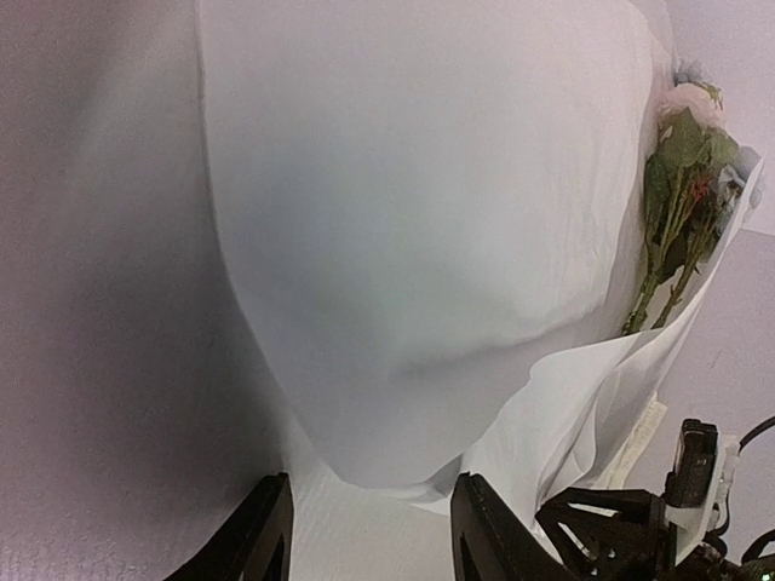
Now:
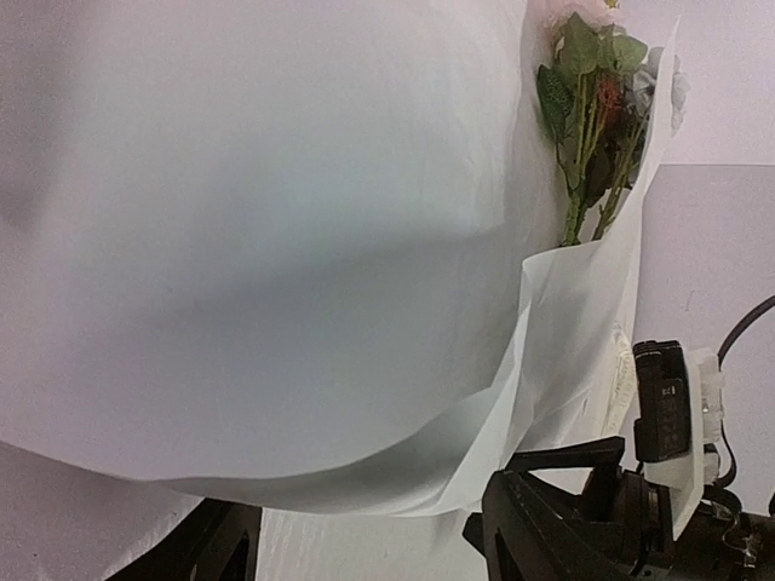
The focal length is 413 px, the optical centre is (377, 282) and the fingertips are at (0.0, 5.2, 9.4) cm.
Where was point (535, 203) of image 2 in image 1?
[623, 281]
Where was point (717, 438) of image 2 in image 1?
[722, 501]
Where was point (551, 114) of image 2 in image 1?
[650, 200]
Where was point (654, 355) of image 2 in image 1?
[699, 434]
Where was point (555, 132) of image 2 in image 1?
[649, 216]
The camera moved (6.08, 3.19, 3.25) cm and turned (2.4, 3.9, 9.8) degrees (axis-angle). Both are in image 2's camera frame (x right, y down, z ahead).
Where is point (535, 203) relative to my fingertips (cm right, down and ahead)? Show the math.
In image 1: (623, 281)
Lens distortion: large, but it has little effect on this depth
Corrected for the turn = (623, 281) rotated by (-2.4, -3.9, -9.8) degrees = (584, 260)
Shift in y = 260 - 203 = 57 px
Pixels from centre = 260 - 282 = -22 px
Depth = (focal length × move down - pixels from centre × move ahead) / shift = (413 × 3.19 - (-22) × 3.25) / 57 = (1317.47 - (-71.5)) / 57 = 1388.97 / 57 = 24.4 cm
Right of the camera ≈ 10.0 cm
Down from the camera ≈ -5.0 cm
From the fingertips = (right, down, depth) - fingertips = (10.0, -5.0, 24.4) - (0.0, 5.2, 9.4) = (10.0, -10.2, 15.0) cm
Would closing now pinch that exact spot? no
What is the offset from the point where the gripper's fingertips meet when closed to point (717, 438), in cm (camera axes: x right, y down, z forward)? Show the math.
In image 1: (722, 501)
Lens distortion: too large to triangulate
Depth ≈ 13.7 cm
Right of the camera ≈ 15.9 cm
Down from the camera ≈ 7.3 cm
From the fingertips = (right, down, depth) - fingertips = (15.9, 7.3, 13.7) - (0.0, 5.2, 9.4) = (15.9, 2.1, 4.3) cm
Would closing now pinch that exact spot? no
